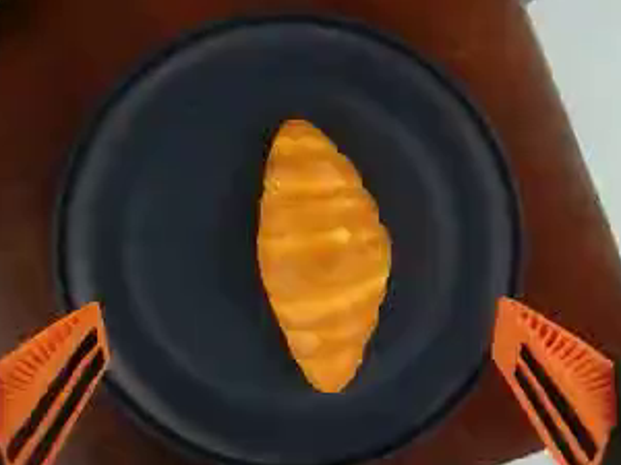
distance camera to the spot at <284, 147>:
10.0 inches.
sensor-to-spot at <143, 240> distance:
11.2 inches.
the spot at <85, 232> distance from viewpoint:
10.9 inches.
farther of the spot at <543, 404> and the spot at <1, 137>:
The spot at <1, 137>.
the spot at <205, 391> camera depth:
11.5 inches.
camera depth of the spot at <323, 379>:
10.4 inches.
